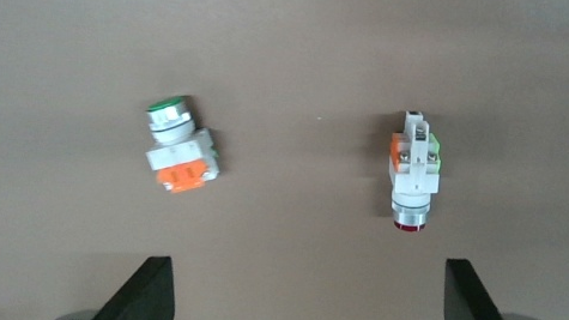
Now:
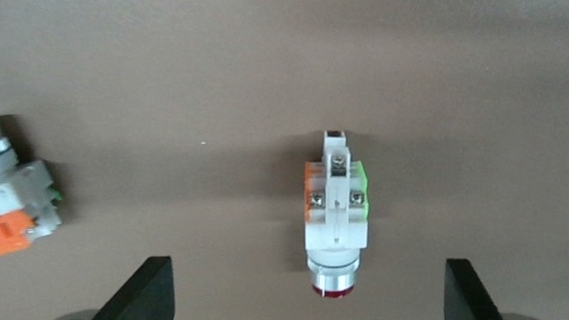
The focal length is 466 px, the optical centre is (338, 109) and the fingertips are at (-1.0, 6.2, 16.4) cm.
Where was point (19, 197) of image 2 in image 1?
[201, 150]
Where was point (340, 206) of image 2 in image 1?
[420, 161]
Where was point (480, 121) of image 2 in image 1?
[520, 106]
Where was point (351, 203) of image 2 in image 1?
[428, 160]
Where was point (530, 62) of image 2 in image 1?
[557, 63]
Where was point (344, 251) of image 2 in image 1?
[421, 195]
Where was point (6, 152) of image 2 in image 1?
[189, 121]
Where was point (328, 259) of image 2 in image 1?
[409, 201]
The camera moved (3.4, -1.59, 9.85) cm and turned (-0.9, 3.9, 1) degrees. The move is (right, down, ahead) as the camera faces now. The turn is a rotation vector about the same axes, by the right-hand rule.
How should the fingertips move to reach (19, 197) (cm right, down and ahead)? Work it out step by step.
In image 1: (201, 150)
Lens distortion: small
Corrected for the turn = (201, 150) rotated by (0.9, -3.9, -1) degrees = (167, 146)
Shift in x = 167 - 19 = 148 px
Pixels from centre = 167 - 338 = -171 px
Depth = (focal length * move right - pixels from centre * move ahead) / shift = (466 * 3.4 - (-171) * 9.85) / 148 = (1584.4 - (-1684.35)) / 148 = 3268.75 / 148 = 22.1 cm
Right of the camera = (x - centre x) * depth / focal length = (19 - 338) * 22.1 / 466 = -15.1 cm
Down from the camera = (y - centre y) * depth / focal length = (197 - 109) * 22.1 / 466 = 4.2 cm
From the fingertips = (right, down, depth) - fingertips = (-15.1, 4.2, 22.1) - (-1.0, 6.2, 16.4) = (-14.1, -2.0, 5.7) cm
Is that point where the fingertips would close? no
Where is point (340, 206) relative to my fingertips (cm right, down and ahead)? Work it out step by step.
In image 1: (420, 161)
Lens distortion: small
Corrected for the turn = (420, 161) rotated by (0.9, -3.9, -1) degrees = (388, 152)
Shift in y = 152 - 206 = -54 px
Pixels from centre = 152 - 109 = 43 px
Depth = (focal length * move down - pixels from centre * move ahead) / shift = (466 * (-1.59) - 43 * 9.85) / (-54) = (-740.94 - 423.55) / (-54) = -1164.49 / (-54) = 21.6 cm
Right of the camera = (x - centre x) * depth / focal length = (340 - 338) * 21.6 / 466 = 0.1 cm
Down from the camera = (y - centre y) * depth / focal length = (206 - 109) * 21.6 / 466 = 4.5 cm
From the fingertips = (right, down, depth) - fingertips = (0.1, 4.5, 21.6) - (-1.0, 6.2, 16.4) = (1.1, -1.7, 5.2) cm
Is that point where the fingertips would close? no
